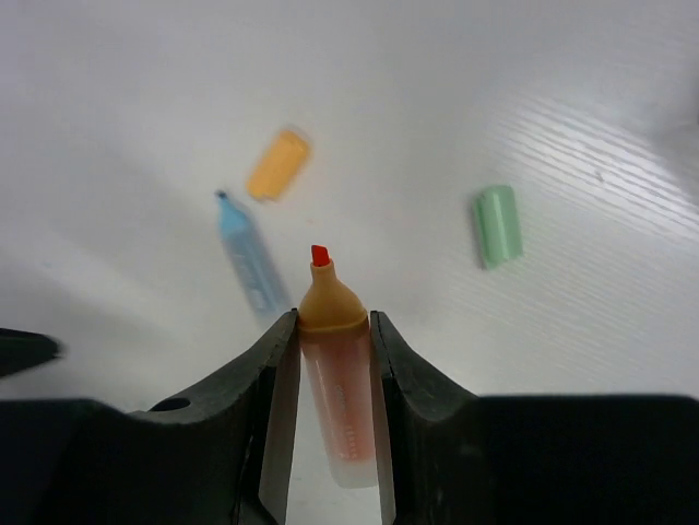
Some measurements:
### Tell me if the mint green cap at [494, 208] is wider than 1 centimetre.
yes

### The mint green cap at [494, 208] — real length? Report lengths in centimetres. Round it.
4 centimetres

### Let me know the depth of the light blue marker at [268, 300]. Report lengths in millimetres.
274 millimetres

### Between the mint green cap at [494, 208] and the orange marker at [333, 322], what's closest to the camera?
the orange marker

